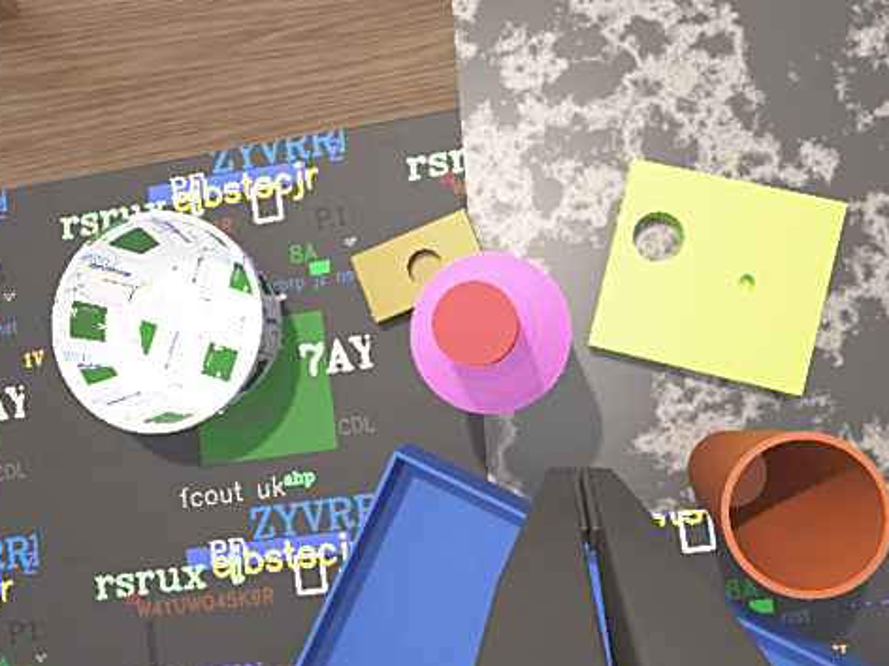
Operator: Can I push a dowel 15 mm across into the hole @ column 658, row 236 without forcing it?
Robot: Yes
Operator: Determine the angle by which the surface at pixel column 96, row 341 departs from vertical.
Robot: About 15°
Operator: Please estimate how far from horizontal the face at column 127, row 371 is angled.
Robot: About 73°
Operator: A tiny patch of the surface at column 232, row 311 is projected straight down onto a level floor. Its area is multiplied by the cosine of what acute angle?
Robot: About 0°
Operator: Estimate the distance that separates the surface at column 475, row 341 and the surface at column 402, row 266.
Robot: About 172 mm
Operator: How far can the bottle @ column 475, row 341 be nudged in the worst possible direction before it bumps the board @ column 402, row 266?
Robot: About 8 mm
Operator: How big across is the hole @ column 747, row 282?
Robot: About 9 mm
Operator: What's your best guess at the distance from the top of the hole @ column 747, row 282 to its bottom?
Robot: About 10 mm
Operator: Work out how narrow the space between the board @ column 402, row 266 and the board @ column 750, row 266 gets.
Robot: About 66 mm
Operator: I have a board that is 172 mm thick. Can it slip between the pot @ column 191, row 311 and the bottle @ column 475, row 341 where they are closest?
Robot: No
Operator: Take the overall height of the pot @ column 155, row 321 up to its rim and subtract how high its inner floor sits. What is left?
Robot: About 50 mm
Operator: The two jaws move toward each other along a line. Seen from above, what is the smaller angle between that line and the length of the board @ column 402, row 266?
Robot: About 23°
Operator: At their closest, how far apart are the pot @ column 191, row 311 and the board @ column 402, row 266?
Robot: About 51 mm
